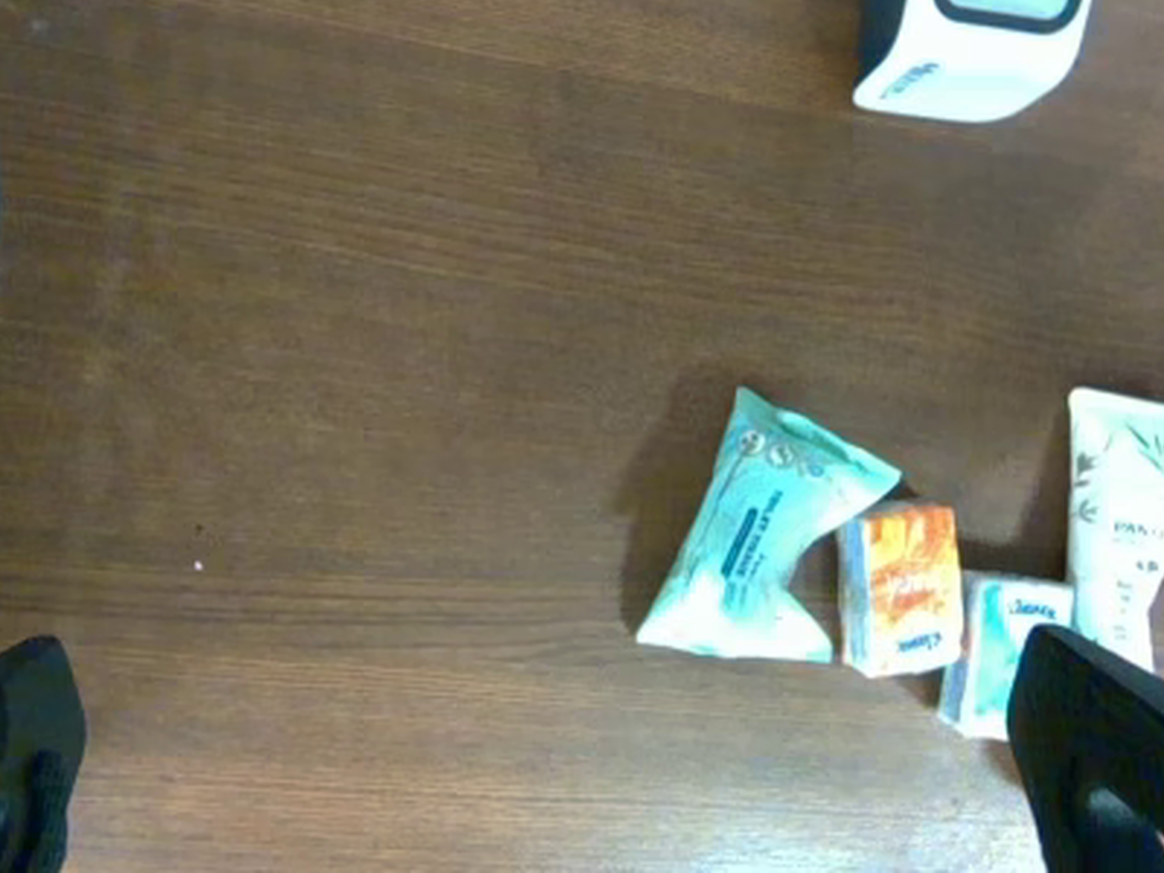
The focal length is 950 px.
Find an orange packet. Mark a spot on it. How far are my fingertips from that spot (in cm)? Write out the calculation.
Where the fingertips would meet: at (544, 685), depth ≈ 9.5 cm
Orange packet: at (903, 586), depth ≈ 43.8 cm
Forward = object depth − fingertip depth = 43.8 − 9.5 = 34.3 cm
Right of the fingertips ≈ 16.3 cm
Down from the fingertips ≈ 7.5 cm
Straight-line distance = √(forward² + right² + down²) = √(34.3² + 16.3² + 7.5²) = 38.7 cm
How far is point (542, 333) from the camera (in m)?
0.438
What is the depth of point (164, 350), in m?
0.406
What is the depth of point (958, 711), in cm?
44.4
